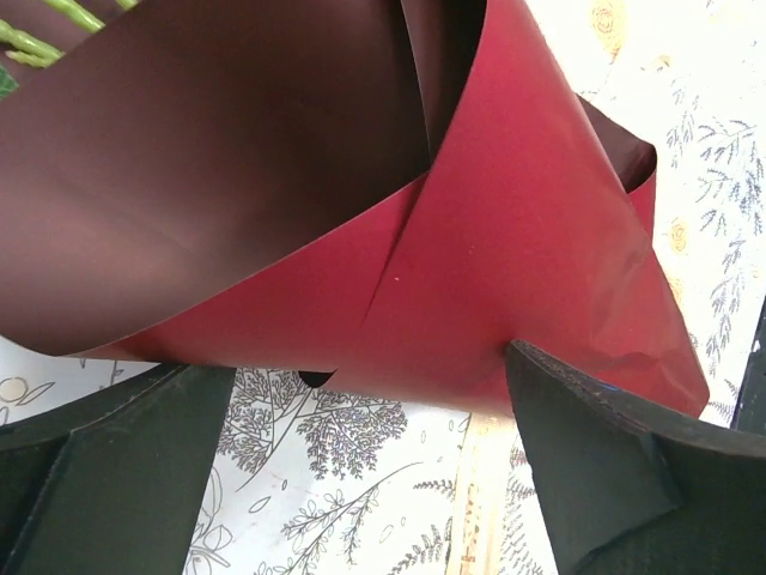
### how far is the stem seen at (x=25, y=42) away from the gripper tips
About 5.6 inches straight-line.

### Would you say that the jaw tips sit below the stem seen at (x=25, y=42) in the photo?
Yes.

